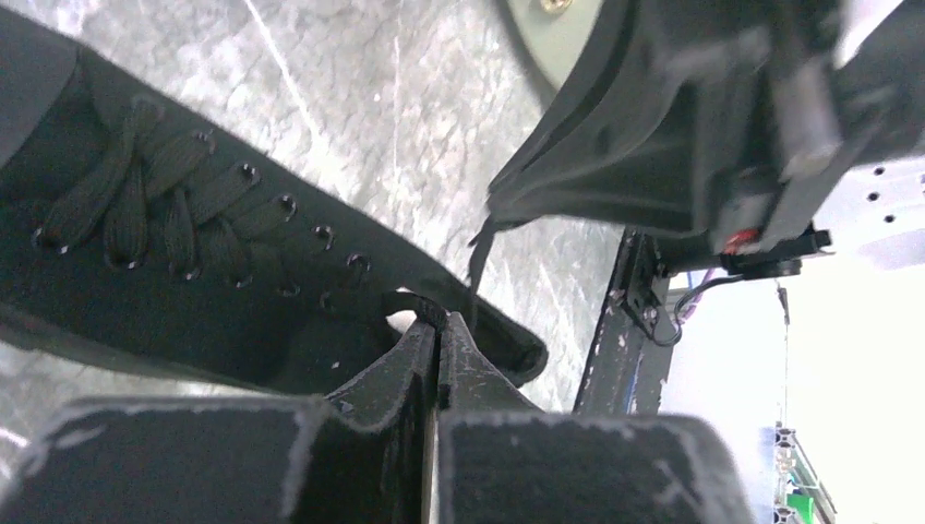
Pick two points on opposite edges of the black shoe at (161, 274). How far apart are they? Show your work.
Physical size ≈ 8.3 cm
Edges: (107, 367), (241, 142)
Size in the image = sqrt((241 - 107)^2 + (367 - 142)^2) = 262 px
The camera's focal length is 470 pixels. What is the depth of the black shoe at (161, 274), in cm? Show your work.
Depth = focal length * physical size / size in the image = 470 * 8.3 / 262 = 14.9 cm
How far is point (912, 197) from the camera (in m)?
0.314
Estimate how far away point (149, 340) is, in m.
0.148
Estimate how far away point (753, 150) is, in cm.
11.3
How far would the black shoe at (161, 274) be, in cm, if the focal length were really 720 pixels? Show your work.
Depth = focal length * physical size / size in the image = 720 * 8.3 / 262 = 22.8 cm
